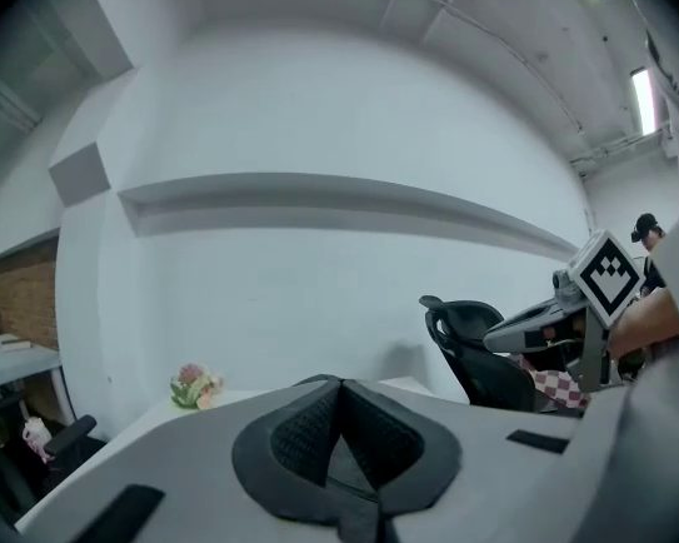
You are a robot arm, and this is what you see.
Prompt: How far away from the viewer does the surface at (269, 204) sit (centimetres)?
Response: Along the camera's viewing axis, the surface at (269, 204) is 74.5 centimetres out.

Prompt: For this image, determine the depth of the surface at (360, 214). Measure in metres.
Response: The surface at (360, 214) sits 0.829 metres from the camera.

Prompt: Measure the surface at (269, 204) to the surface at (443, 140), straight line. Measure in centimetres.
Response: Measured in 3D, the distance from the surface at (269, 204) to the surface at (443, 140) is 91.9 centimetres.

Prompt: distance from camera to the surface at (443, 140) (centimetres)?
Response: Looking through the camera, the surface at (443, 140) is about 81.2 centimetres away.

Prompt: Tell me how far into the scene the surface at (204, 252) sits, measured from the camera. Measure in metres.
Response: The camera is separated from the surface at (204, 252) by 0.669 metres.

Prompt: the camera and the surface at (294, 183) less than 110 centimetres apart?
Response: yes

